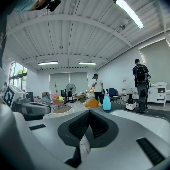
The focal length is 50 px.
distance from camera to the spray bottle at 106,102: 0.45 meters
the spot at pixel 63,74 distance from viewpoint: 4.34 meters
the spot at pixel 83,101 depth from viewpoint: 3.48 meters
straight-line distance the spray bottle at 106,102 to the spot at pixel 83,101: 3.21 meters
farther from camera (the spot at pixel 87,99 vs the spot at pixel 122,62): The spot at pixel 87,99
